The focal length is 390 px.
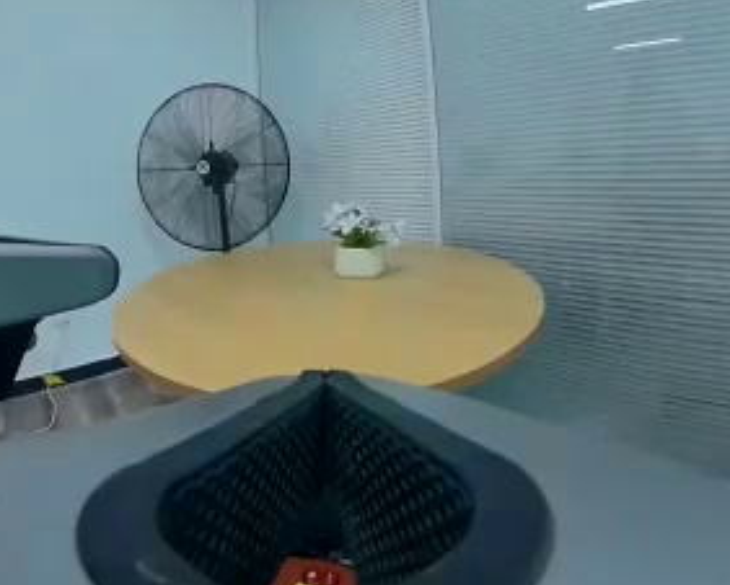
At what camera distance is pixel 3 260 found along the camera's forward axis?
4.17 inches

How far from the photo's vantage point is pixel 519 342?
63.4 cm

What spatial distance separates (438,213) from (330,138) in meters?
0.625

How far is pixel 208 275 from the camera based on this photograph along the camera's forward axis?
3.371ft

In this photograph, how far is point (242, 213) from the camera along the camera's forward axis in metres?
1.806

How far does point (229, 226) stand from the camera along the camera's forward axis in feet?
5.909

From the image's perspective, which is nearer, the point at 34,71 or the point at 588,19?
the point at 588,19

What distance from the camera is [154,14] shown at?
4.852 ft

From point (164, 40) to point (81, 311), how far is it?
1.476m

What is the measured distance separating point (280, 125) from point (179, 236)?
2.476 feet

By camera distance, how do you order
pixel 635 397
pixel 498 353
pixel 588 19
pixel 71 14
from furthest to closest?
pixel 71 14
pixel 635 397
pixel 588 19
pixel 498 353

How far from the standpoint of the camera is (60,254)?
12.5 centimetres

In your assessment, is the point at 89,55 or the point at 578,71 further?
the point at 89,55

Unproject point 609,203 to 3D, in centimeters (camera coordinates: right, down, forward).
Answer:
(68.3, -21.4, 98.1)

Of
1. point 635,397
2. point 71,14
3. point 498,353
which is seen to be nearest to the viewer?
point 498,353

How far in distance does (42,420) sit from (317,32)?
212.6cm

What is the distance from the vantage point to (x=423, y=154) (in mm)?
1319

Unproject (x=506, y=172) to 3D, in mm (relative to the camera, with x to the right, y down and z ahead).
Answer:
(448, -358, 1147)

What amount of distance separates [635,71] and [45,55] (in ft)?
7.544

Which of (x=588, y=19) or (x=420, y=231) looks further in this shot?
(x=420, y=231)

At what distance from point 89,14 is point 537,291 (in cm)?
219.0

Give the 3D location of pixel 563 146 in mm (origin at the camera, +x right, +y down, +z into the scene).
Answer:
(580, -391, 1010)

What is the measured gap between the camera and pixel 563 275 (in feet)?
3.742
